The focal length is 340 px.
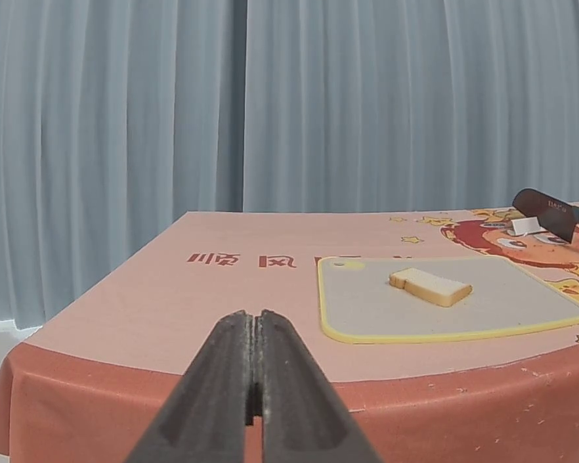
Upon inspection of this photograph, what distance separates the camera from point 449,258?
45.1 cm

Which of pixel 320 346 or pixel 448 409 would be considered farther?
pixel 320 346

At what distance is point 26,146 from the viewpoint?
3.824ft

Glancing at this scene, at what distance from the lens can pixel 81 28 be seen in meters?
1.039

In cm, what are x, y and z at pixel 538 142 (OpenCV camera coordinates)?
(109.0, -32.3, 128.9)

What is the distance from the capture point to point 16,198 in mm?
1220

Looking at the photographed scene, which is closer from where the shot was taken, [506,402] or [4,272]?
[506,402]

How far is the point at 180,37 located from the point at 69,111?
56.4 cm

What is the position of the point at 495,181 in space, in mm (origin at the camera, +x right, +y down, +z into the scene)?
(847, -166, 1299)

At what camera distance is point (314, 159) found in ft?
4.095

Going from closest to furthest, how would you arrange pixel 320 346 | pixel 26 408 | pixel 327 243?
pixel 26 408 < pixel 320 346 < pixel 327 243

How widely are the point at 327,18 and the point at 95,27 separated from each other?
94.9 cm

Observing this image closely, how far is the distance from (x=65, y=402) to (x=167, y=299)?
0.152 meters

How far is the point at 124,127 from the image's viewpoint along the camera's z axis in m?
1.155

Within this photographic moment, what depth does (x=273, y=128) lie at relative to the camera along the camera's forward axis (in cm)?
120.4

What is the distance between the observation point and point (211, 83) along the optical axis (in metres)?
1.119

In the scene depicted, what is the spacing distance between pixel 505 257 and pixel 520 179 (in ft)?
3.847

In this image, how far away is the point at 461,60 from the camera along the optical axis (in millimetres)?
1174

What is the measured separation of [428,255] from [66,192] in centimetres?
136.4

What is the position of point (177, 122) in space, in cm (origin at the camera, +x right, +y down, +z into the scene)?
(-40.9, -39.1, 115.9)

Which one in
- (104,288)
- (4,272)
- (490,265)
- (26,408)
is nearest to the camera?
(26,408)

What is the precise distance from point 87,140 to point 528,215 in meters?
1.426
